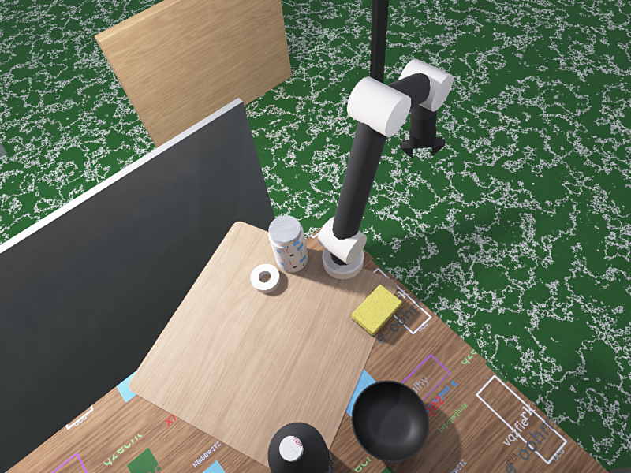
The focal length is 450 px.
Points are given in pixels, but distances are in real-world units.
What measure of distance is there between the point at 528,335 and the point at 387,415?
3.566 ft

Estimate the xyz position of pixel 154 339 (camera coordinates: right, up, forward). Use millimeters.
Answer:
(-579, -369, 1602)

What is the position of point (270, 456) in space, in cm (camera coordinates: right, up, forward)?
(-6.6, -32.0, 65.1)

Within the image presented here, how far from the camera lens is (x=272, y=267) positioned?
1.063 metres

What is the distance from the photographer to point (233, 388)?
0.943 m

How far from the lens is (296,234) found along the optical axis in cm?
96.1

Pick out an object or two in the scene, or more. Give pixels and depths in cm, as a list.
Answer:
- jar [288,243]: 96.0 cm
- sponge [376,310]: 97.6 cm
- bottle [299,450]: 58.9 cm

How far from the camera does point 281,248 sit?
97.1cm

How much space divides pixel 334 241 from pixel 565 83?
214.1 centimetres

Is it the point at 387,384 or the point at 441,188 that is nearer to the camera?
the point at 387,384

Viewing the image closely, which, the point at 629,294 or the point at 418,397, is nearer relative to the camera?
the point at 418,397

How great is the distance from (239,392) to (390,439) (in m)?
0.320

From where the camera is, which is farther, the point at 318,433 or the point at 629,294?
the point at 629,294

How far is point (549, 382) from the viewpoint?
64.55 inches

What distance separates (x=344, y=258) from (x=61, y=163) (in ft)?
6.778

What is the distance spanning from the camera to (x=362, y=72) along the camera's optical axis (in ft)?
8.482

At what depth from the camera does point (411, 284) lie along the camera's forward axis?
6.174 feet

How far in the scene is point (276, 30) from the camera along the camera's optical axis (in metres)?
2.320
